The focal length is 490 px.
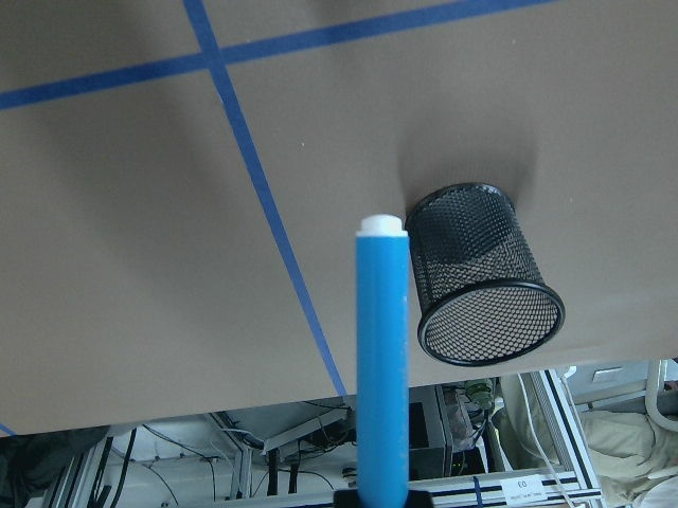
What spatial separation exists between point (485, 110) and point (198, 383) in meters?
0.400

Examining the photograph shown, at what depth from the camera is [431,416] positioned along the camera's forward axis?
61.39 inches

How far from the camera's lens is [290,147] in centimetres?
31.7

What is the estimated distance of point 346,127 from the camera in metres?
0.309

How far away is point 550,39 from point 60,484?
1.404 metres

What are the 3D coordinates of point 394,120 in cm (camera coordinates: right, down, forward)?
(3.5, -8.3, 30.6)

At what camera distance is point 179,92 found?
288mm

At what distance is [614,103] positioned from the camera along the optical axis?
303 millimetres

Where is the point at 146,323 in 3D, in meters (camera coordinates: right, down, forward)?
(-0.175, 0.065, 0.445)

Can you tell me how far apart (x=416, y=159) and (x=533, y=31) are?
10.0 centimetres

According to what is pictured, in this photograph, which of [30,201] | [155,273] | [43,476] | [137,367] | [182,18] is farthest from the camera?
[43,476]

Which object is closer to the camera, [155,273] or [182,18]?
[182,18]

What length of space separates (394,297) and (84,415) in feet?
1.874

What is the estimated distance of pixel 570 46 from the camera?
10.88 inches

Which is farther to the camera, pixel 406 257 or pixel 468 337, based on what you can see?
pixel 468 337

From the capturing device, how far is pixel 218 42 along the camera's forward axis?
0.268 metres

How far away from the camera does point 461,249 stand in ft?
1.029

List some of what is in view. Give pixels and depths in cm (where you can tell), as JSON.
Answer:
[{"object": "blue highlighter", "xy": [381, 360], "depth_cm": 12.0}, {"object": "black mesh cup", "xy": [483, 280]}]
